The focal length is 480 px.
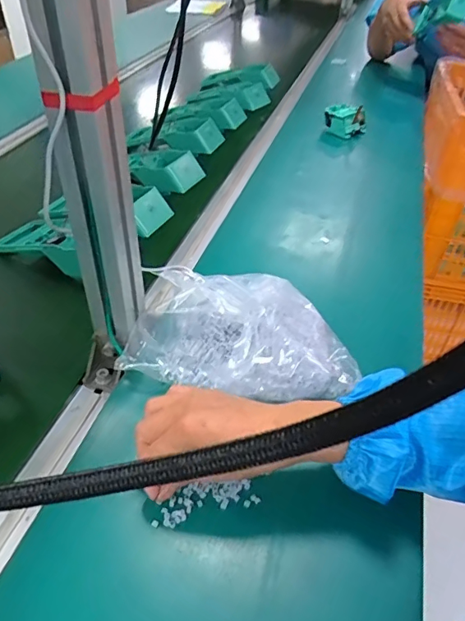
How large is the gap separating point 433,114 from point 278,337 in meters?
0.90

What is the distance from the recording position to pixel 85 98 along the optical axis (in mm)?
342

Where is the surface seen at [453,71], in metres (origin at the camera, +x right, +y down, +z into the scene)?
(0.559, -0.601, 1.247)

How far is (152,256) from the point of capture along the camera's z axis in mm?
664

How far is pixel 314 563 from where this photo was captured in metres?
0.36

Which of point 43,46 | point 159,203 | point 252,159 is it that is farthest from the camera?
point 252,159

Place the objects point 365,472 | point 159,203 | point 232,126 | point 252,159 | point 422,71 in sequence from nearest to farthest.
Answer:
point 365,472 < point 159,203 < point 252,159 < point 232,126 < point 422,71

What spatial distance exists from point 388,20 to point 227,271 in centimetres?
92.5

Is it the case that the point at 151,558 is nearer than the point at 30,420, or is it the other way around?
the point at 151,558

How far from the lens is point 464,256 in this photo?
3.879 ft

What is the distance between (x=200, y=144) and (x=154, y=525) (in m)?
0.69

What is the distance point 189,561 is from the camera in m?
0.35

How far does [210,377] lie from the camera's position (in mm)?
478

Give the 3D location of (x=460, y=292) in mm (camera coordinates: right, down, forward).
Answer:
(596, -47, 1245)

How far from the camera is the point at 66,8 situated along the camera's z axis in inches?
12.26

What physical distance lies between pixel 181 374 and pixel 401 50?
141.2 cm

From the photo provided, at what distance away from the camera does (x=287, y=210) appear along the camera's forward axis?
76.4 centimetres

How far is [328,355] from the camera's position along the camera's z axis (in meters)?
0.51

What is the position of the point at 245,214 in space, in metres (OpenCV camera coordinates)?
(0.019, -0.137, 0.706)

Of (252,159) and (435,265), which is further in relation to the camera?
(435,265)

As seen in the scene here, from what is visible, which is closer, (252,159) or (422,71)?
(252,159)

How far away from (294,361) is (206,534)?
18.5 centimetres

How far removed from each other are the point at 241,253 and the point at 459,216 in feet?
2.22
